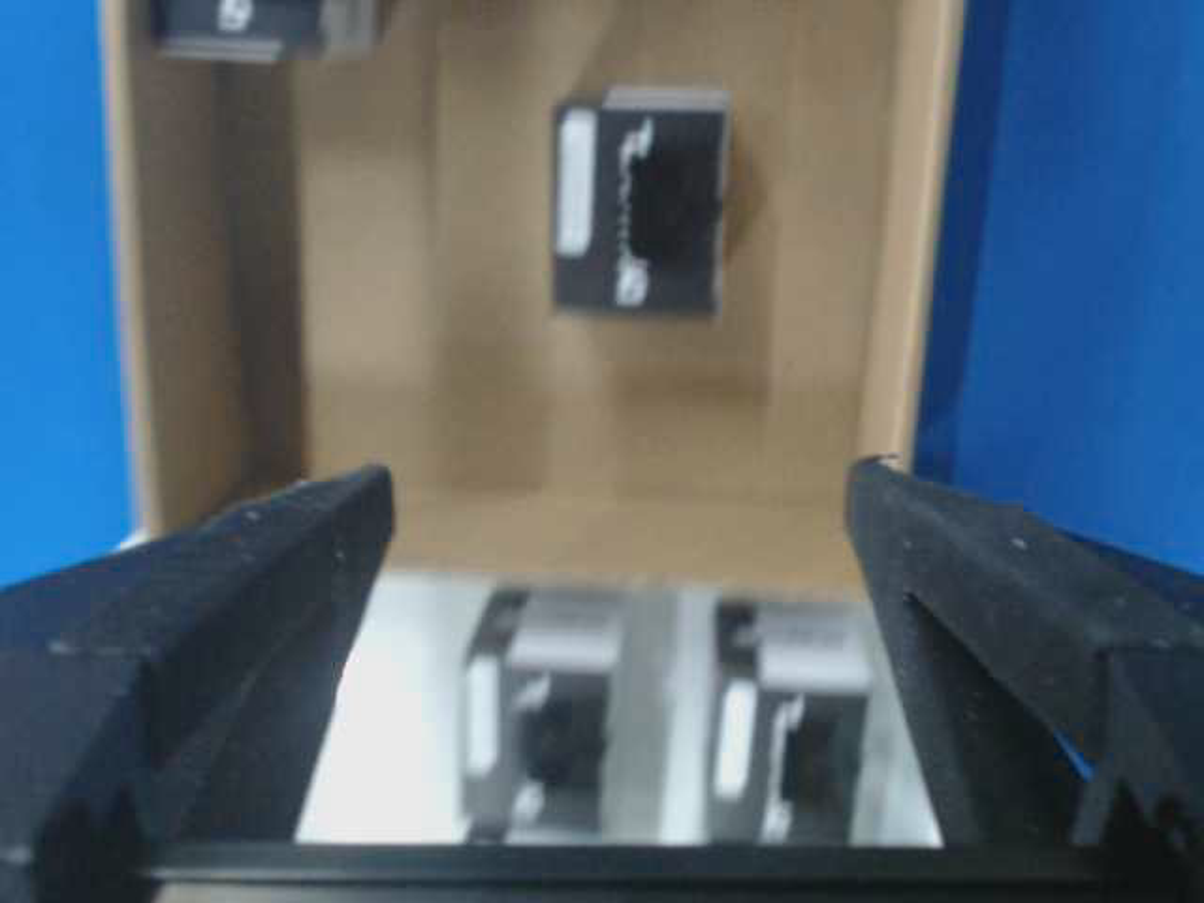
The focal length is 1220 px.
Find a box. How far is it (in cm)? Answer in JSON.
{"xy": [335, 226], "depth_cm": 39.4}
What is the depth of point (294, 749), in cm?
13.6
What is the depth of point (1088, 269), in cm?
37.8
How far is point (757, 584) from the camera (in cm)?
35.9
